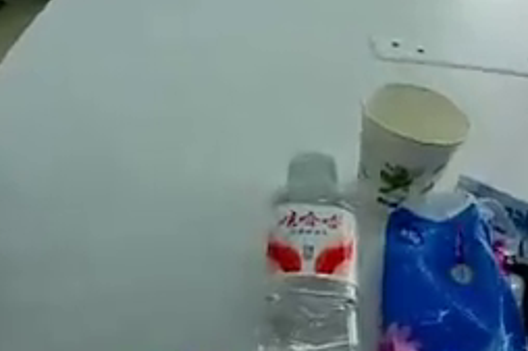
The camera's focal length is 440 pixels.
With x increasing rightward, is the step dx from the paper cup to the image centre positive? no
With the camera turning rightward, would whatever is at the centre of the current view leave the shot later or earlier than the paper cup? earlier
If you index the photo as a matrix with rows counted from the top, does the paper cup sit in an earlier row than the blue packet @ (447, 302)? yes
